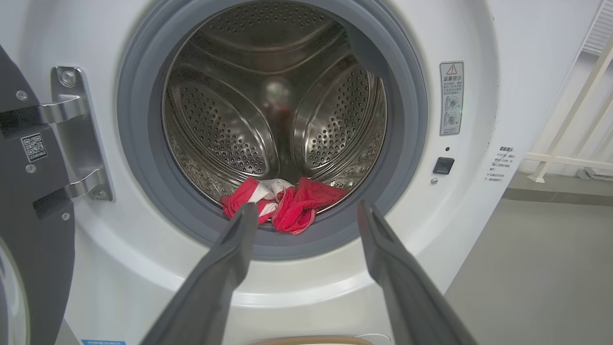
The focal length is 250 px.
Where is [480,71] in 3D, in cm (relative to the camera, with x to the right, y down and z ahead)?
(18.9, -10.9, 27.0)

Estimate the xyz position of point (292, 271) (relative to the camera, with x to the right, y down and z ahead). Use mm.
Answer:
(-21, 153, 376)

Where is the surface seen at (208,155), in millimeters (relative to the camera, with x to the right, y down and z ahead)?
(-259, -42, 665)

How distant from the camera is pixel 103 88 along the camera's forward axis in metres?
0.24

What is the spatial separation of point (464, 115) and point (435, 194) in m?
0.11

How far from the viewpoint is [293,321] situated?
1.321ft

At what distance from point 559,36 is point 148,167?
458mm

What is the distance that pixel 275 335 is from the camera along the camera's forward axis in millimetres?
413

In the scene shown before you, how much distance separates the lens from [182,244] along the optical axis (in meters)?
0.33

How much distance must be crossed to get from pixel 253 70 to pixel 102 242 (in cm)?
45.0

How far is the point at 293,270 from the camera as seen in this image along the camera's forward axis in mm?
376

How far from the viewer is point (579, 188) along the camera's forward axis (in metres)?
1.38

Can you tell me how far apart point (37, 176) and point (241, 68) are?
1.493 ft

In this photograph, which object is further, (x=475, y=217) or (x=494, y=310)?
(x=494, y=310)

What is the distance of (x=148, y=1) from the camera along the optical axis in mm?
215

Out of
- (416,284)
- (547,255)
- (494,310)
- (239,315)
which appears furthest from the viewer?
(547,255)

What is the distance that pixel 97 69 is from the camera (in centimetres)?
23.2

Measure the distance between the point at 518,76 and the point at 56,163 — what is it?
1.519ft

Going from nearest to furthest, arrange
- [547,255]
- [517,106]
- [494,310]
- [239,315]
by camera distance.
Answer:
1. [517,106]
2. [239,315]
3. [494,310]
4. [547,255]

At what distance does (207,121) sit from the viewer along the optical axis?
634 mm

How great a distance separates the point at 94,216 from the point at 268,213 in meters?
0.22

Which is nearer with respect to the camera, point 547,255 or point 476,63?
point 476,63

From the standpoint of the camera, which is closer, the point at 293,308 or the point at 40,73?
the point at 40,73
